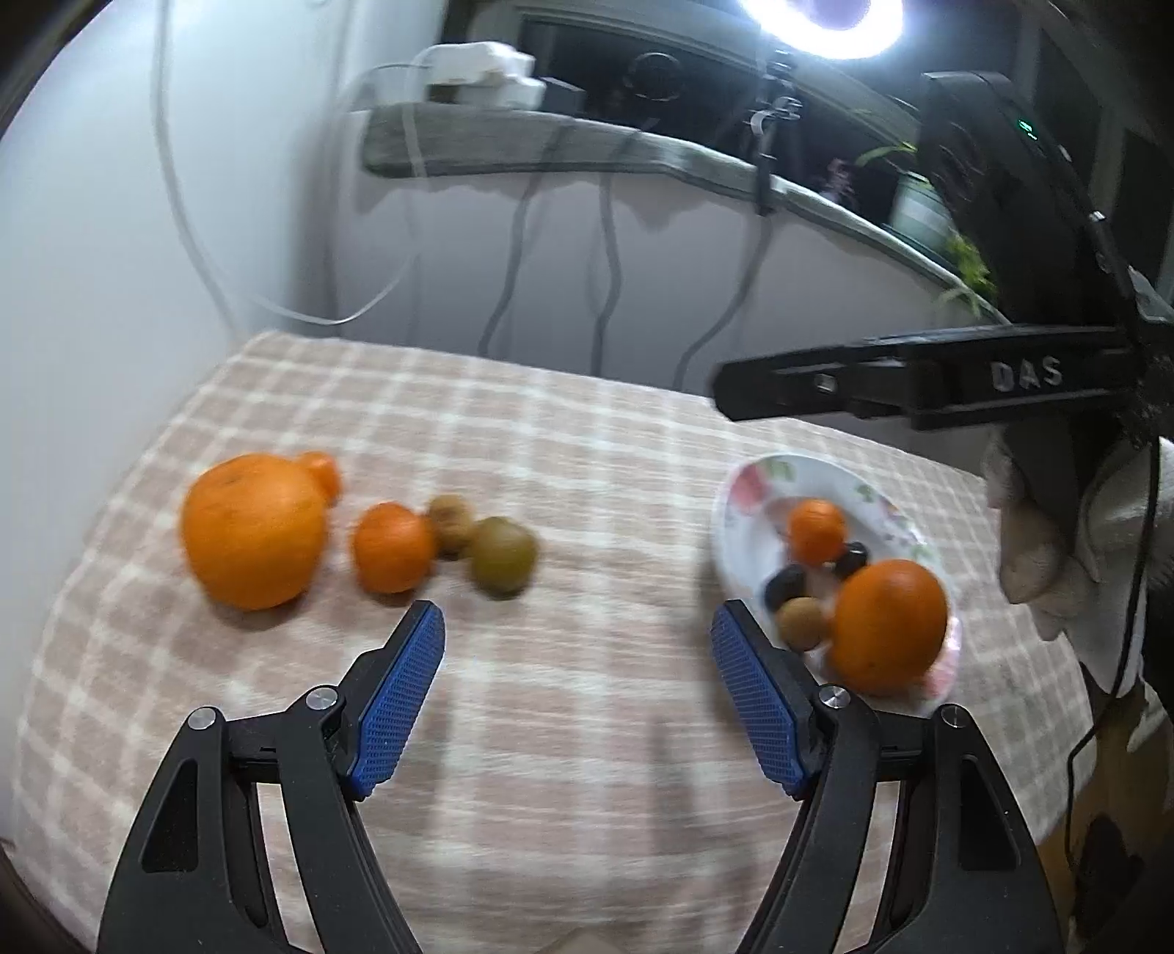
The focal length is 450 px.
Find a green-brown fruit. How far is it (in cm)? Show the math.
Location: (503, 551)
Opposite edges: (489, 593), (513, 522)
Apparent size = sqrt((513 - 489)^2 + (593 - 522)^2) = 75 px
Physical size: about 3.3 cm
Depth = focal length * physical size / apparent size = 450 * 3.3 / 75 = 19.8 cm
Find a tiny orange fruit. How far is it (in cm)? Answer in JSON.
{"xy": [393, 544], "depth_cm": 17.4}
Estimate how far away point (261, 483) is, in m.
0.15
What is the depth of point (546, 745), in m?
0.15
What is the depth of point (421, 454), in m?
0.25
